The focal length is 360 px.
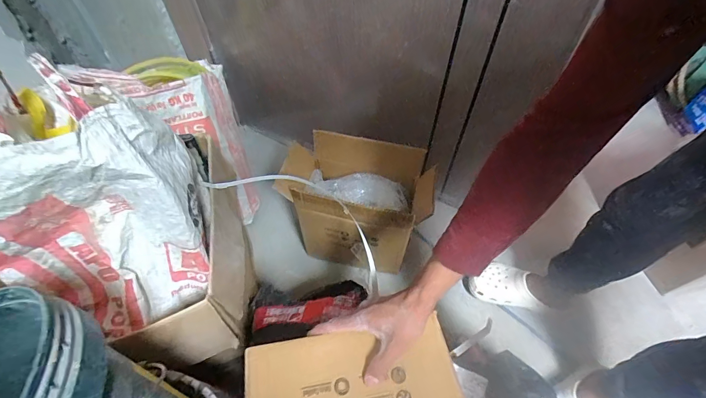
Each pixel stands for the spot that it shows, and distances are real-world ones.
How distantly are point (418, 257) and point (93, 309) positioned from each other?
81.1 cm

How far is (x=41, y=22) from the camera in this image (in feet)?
2.728

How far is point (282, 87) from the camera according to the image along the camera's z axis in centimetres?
126.1

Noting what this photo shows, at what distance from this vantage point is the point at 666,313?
3.068ft

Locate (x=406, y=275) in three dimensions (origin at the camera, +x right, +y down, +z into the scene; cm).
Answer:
(15.6, 22.0, 104.2)

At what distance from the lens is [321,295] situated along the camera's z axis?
0.687 m

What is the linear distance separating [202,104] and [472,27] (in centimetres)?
63.0

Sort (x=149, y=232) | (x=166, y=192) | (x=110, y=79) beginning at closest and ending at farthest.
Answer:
(x=166, y=192), (x=149, y=232), (x=110, y=79)

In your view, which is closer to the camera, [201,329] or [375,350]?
[375,350]

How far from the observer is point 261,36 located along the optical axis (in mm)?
1103

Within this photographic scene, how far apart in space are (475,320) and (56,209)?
883 millimetres

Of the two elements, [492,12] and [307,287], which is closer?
[492,12]

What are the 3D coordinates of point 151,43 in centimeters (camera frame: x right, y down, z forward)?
(-53.2, -41.0, 94.8)

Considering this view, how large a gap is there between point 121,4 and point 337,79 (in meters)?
0.709

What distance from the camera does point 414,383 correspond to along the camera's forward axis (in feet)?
1.452

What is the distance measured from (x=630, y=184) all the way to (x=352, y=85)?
95.3cm

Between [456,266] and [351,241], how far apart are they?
44.9cm

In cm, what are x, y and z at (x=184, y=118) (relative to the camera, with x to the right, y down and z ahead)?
(-40.5, -19.4, 86.4)

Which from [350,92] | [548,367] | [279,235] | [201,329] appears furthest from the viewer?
[350,92]

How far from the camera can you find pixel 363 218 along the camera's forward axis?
0.731 m

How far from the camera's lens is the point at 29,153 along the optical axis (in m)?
0.316

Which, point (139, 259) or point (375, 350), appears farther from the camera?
point (139, 259)

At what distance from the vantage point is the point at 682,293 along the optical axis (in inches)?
38.13
